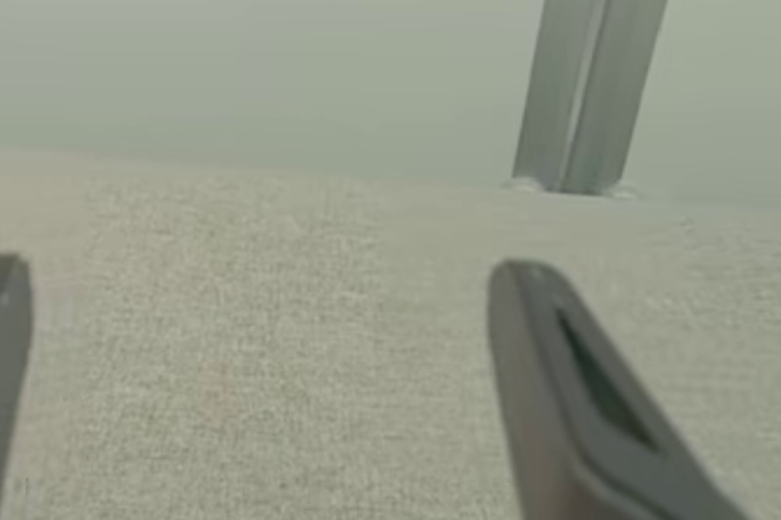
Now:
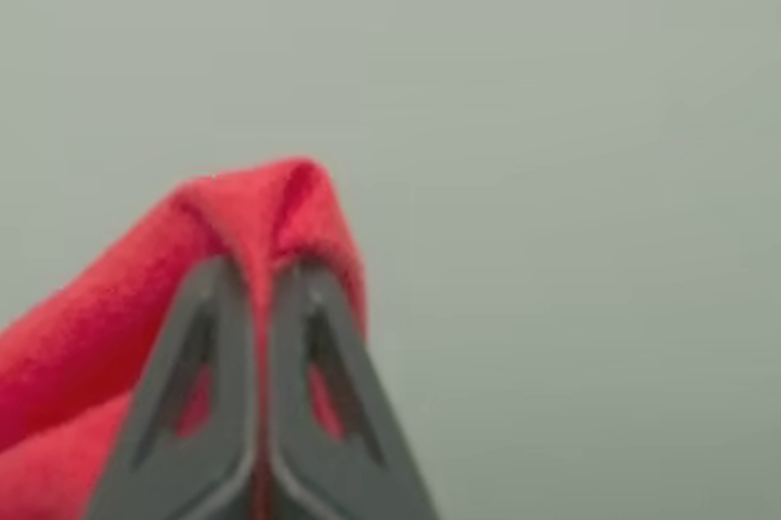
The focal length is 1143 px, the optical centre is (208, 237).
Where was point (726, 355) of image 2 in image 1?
out of view
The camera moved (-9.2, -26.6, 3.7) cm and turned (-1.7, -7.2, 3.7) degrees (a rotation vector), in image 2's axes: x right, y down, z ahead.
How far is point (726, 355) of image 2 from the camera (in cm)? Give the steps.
In image 1: out of view, so can't triangulate
Depth ≈ 66.7 cm
